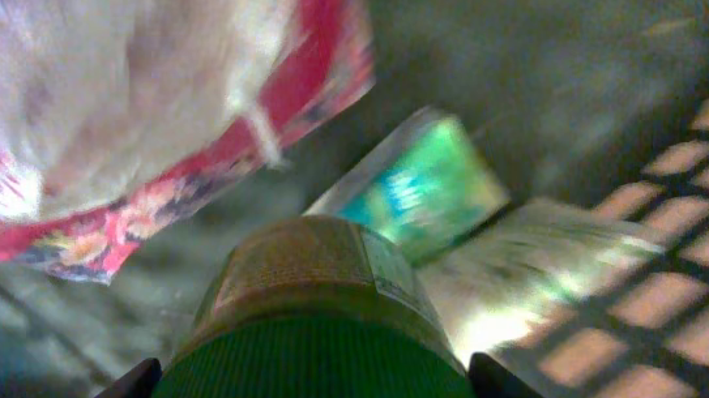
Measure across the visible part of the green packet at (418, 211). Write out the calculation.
Real size: about 5.3 cm
Opposite edges: (371, 152), (446, 247)
Size in pixels = sqrt((446 - 371)^2 + (247 - 152)^2) = 121 px
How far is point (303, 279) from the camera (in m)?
0.08
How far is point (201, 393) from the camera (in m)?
0.06
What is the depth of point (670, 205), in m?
0.19
